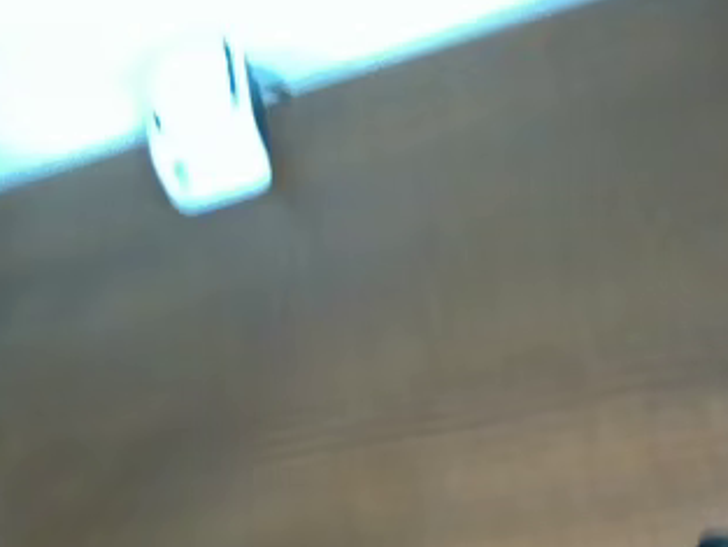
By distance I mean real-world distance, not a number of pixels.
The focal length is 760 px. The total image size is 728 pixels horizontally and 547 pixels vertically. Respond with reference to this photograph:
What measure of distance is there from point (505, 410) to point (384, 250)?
0.16m

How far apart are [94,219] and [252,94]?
0.18 metres

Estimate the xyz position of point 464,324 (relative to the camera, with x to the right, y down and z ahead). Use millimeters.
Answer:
(59, 31, 458)

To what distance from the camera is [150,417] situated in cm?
47.8

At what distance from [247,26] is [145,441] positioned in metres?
0.40

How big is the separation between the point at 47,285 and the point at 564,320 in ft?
1.36

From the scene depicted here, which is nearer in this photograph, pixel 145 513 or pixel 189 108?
pixel 145 513

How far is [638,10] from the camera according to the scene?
2.066 feet

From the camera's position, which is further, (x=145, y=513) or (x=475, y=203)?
(x=475, y=203)

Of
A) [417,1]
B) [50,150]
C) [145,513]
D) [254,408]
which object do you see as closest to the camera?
[145,513]

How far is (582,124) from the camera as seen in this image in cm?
55.1

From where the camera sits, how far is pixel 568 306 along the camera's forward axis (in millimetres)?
445

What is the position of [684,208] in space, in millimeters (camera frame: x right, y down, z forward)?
(194, -39, 470)

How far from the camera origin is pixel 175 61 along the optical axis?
63.0cm

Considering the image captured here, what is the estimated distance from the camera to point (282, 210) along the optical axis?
0.59 metres

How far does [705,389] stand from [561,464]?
8.2 cm

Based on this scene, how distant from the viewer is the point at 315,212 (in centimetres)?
57.3

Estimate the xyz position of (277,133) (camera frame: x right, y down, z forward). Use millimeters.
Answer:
(-76, -122, 662)

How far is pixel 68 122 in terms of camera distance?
74.1cm

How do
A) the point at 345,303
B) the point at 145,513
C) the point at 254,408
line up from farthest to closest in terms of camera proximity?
the point at 345,303, the point at 254,408, the point at 145,513

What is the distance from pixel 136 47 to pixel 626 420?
54.2 cm

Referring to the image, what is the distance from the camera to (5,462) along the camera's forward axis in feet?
1.60

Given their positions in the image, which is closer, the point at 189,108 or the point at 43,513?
the point at 43,513
